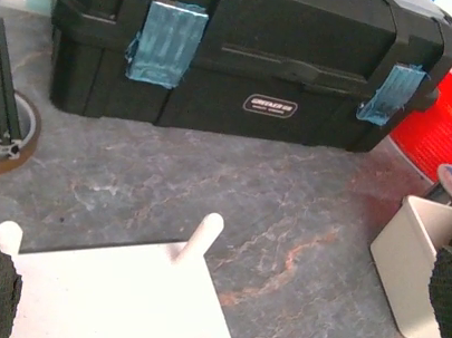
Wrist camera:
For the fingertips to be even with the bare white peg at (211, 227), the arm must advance 15.7 centimetres.
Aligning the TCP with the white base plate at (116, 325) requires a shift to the left.
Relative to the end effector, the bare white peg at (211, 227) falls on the left.
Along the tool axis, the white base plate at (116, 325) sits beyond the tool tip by 12.1 centimetres.
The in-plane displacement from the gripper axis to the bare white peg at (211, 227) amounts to 1.2 centimetres left and 10.0 centimetres down.
